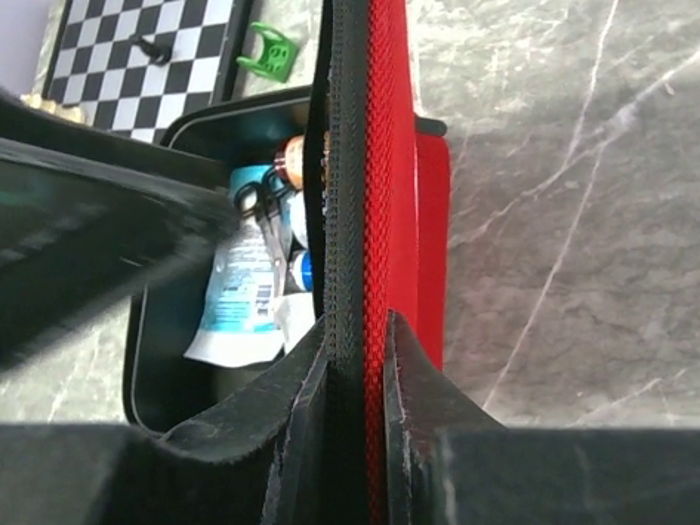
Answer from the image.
Estimate the depth separation of point 56,358 relative to point 181,198. (Unit: centimeters) Digits only.
Answer:
49.2
Which has more distance from the camera: point 499,82 or point 647,154?
Answer:
point 499,82
Find the depth of point 59,413. (Unit: centimeters) Digits only.
Answer:
62.6
how far is point 613,274 from point 181,198 in real life
(Unit: centimeters) Digits only.
Answer:
29.0
Give an estimate of the distance between point 662,303 and point 647,154. (Unit: centimeters) Digits only.
Answer:
9.5
